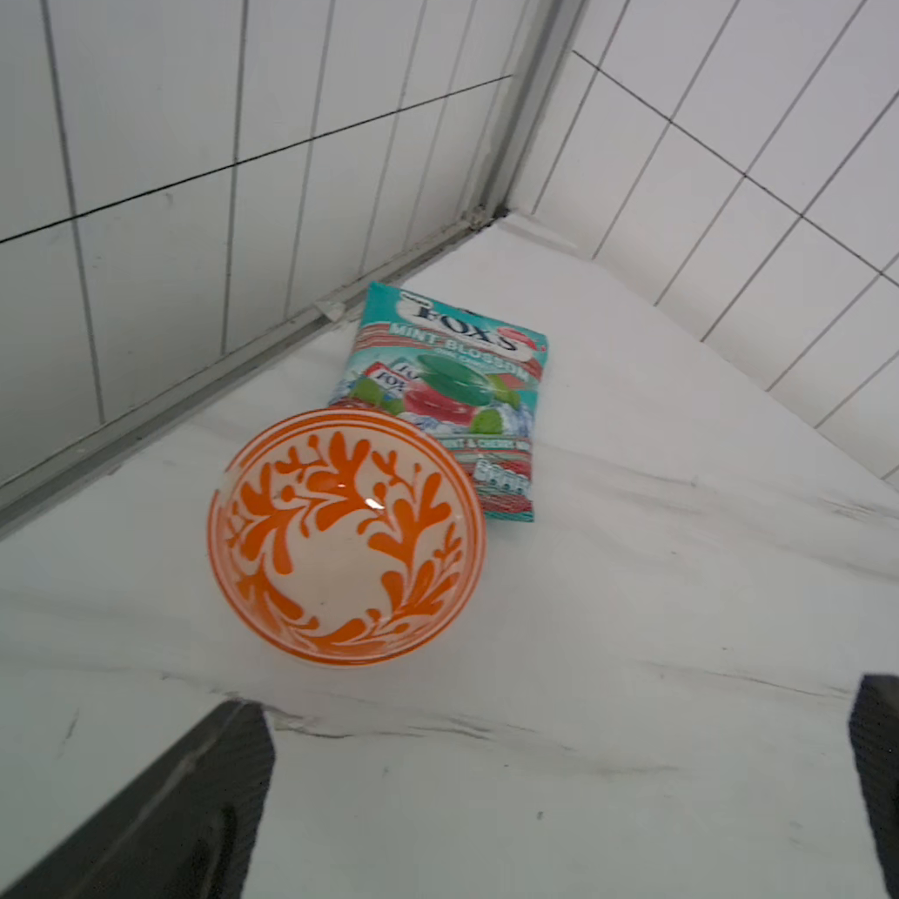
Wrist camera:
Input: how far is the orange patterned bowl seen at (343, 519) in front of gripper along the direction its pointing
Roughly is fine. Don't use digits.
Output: one hundred sixty-two millimetres
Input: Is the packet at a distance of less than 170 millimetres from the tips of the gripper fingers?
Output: no
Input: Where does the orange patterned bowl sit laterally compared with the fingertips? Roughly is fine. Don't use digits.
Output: left eighty-eight millimetres
